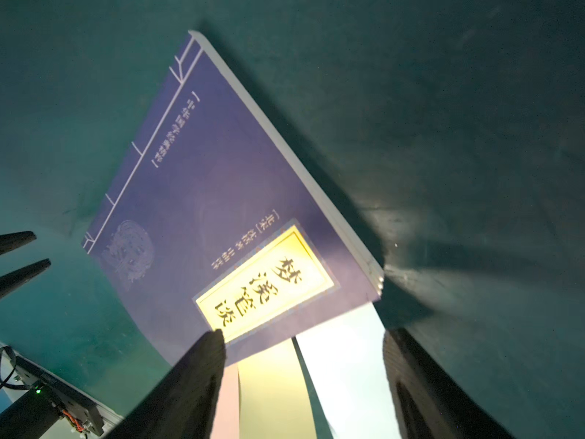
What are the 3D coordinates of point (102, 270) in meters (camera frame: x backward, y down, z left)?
(-0.195, 0.037, 0.147)

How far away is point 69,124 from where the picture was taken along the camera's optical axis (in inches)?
6.25

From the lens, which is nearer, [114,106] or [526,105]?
[526,105]

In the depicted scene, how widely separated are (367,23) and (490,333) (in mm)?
128

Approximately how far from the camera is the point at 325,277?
0.373 ft

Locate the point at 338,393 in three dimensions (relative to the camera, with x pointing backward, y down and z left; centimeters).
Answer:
(-15.4, 10.0, -2.8)

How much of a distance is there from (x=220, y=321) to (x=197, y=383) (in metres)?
0.07

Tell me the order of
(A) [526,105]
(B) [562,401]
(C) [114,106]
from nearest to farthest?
1. (A) [526,105]
2. (B) [562,401]
3. (C) [114,106]

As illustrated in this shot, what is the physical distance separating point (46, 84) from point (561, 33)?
24.6 cm

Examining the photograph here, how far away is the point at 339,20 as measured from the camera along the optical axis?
8.5 centimetres

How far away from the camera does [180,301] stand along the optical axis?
6.48 inches

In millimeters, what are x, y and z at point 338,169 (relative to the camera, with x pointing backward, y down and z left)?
(-105, -20, -20)

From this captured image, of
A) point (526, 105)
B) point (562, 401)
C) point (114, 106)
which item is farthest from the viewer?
point (114, 106)

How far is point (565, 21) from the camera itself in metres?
0.07

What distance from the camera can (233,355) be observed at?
0.524 feet

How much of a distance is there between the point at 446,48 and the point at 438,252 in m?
0.07

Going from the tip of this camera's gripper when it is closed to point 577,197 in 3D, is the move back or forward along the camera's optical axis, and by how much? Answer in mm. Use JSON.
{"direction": "back", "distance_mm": 18}

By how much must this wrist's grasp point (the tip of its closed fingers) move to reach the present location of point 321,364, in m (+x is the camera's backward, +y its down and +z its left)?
(-0.053, 0.033, -0.015)

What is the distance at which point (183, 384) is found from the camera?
7.9 cm

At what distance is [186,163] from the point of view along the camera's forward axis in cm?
12.6

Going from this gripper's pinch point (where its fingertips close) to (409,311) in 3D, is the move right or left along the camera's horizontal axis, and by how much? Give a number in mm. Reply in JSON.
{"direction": "right", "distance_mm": 54}

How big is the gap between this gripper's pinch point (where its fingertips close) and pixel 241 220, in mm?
61

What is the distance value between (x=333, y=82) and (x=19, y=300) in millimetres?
451

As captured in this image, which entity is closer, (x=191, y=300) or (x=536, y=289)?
(x=536, y=289)

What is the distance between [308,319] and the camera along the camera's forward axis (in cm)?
12.6
